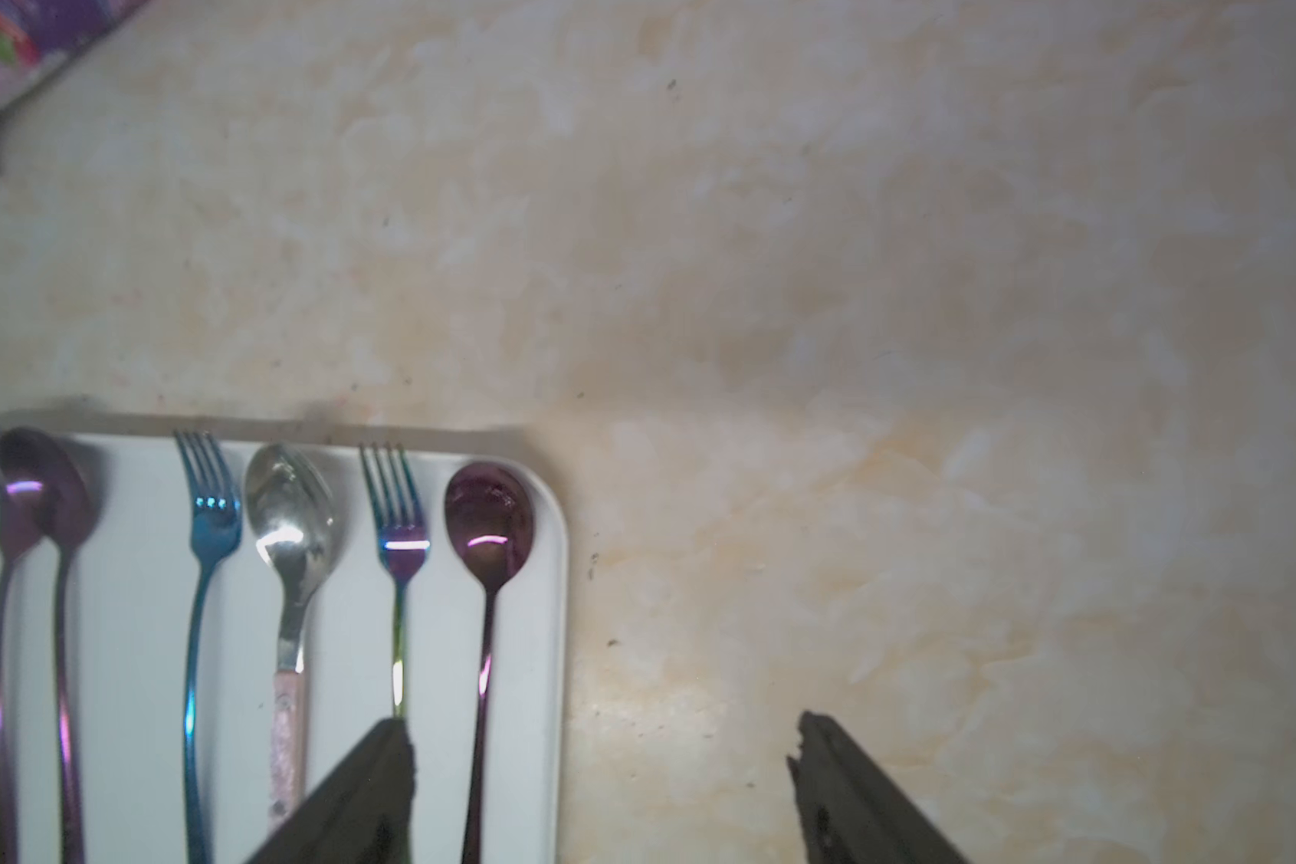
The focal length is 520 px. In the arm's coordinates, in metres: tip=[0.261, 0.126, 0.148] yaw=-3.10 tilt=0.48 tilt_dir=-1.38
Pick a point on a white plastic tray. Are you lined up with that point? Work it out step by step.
White plastic tray: at (133, 578)
Where the gripper would land: (651, 545)
Gap right in the image ~ -0.240 m
Gap up in the image ~ -0.017 m
Image right, in the arm's axes = (cos(yaw), sin(yaw)) = (cos(-3.10), sin(-3.10)) = (-0.999, -0.042)
Image up, in the arm's axes = (-sin(yaw), cos(yaw)) = (0.042, -0.999)
Move = gap right * image right + gap up * image up = -0.240 * (-0.999, -0.042) + (-0.017) * (0.042, -0.999) = (0.239, 0.027) m
Target = tip + move = (0.261, 0.126) + (0.239, 0.027) = (0.500, 0.153) m
Length of the move = sqrt(0.239**2 + 0.027**2) = 0.241 m
Lined up (within 0.02 m)? 0.241 >= 0.02, so no
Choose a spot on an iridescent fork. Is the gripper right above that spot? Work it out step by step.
Iridescent fork: at (404, 543)
Where the gripper would land: (651, 545)
Gap right in the image ~ -0.107 m
Gap up in the image ~ 0.001 m
Image right, in the arm's axes = (cos(yaw), sin(yaw)) = (cos(-3.10), sin(-3.10)) = (-0.999, -0.042)
Image up, in the arm's axes = (-sin(yaw), cos(yaw)) = (0.042, -0.999)
Move = gap right * image right + gap up * image up = -0.107 * (-0.999, -0.042) + 0.001 * (0.042, -0.999) = (0.107, 0.003) m
Target = tip + move = (0.261, 0.126) + (0.107, 0.003) = (0.368, 0.129) m
Length of the move = sqrt(0.107**2 + 0.003**2) = 0.107 m
Lined up (within 0.02 m)? 0.107 >= 0.02, so no
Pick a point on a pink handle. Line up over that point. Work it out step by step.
Pink handle: at (287, 747)
Where the gripper would land: (651, 545)
Gap right in the image ~ -0.164 m
Gap up in the image ~ -0.086 m
Image right, in the arm's axes = (cos(yaw), sin(yaw)) = (cos(-3.10), sin(-3.10)) = (-0.999, -0.042)
Image up, in the arm's axes = (-sin(yaw), cos(yaw)) = (0.042, -0.999)
Move = gap right * image right + gap up * image up = -0.164 * (-0.999, -0.042) + (-0.086) * (0.042, -0.999) = (0.160, 0.093) m
Target = tip + move = (0.261, 0.126) + (0.160, 0.093) = (0.421, 0.219) m
Length of the move = sqrt(0.160**2 + 0.093**2) = 0.185 m
Lined up before the move (within 0.02 m)? 0.185 >= 0.02, so no
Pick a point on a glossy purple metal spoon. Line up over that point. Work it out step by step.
Glossy purple metal spoon: at (486, 501)
Where the gripper would land: (651, 545)
Gap right in the image ~ -0.065 m
Gap up in the image ~ 0.021 m
Image right, in the arm's axes = (cos(yaw), sin(yaw)) = (cos(-3.10), sin(-3.10)) = (-0.999, -0.042)
Image up, in the arm's axes = (-sin(yaw), cos(yaw)) = (0.042, -0.999)
Move = gap right * image right + gap up * image up = -0.065 * (-0.999, -0.042) + 0.021 * (0.042, -0.999) = (0.066, -0.018) m
Target = tip + move = (0.261, 0.126) + (0.066, -0.018) = (0.327, 0.108) m
Length of the move = sqrt(0.066**2 + (-0.018)**2) = 0.068 m
Lined up before the move (within 0.02 m)? 0.068 >= 0.02, so no
